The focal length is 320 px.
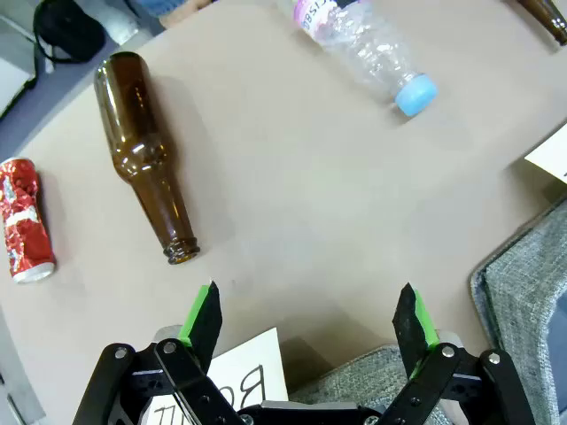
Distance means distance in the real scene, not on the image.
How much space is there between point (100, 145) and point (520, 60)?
0.439 m

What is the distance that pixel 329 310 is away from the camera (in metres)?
0.225

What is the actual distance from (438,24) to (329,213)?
0.229 meters

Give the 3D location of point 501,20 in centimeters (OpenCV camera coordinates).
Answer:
(26.4, -23.2, 25.5)

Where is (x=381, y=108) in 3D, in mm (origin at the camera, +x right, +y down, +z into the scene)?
(85, -90, 241)

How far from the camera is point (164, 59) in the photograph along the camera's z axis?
25.1cm

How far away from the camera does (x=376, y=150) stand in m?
0.238

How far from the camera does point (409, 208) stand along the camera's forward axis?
0.761ft

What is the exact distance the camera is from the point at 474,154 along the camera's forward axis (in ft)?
0.772

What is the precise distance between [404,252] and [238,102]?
17.3 centimetres

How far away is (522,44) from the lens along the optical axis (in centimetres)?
25.3

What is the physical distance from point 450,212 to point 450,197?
0.48 inches

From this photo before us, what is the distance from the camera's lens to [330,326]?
22.7cm

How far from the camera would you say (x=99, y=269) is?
23.4 centimetres

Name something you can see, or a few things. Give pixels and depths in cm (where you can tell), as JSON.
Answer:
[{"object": "blue-capped bottle", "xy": [364, 49]}, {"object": "red can", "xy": [26, 220]}, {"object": "brown bottle", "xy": [147, 155], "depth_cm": 23.1}]
